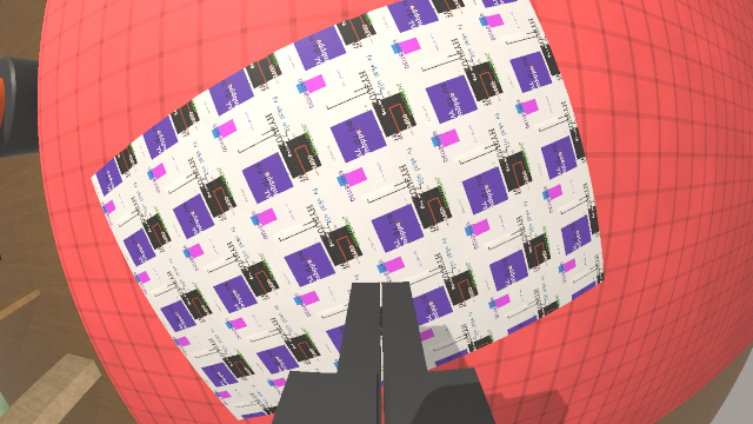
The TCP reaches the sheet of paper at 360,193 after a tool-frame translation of 0.010 metres to the left, 0.036 metres up and 0.050 metres forward.
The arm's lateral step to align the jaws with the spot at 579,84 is 0.120 metres to the right.
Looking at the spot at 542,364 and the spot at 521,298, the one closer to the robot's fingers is the spot at 521,298.
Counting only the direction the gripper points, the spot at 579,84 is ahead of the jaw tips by 0.057 metres.
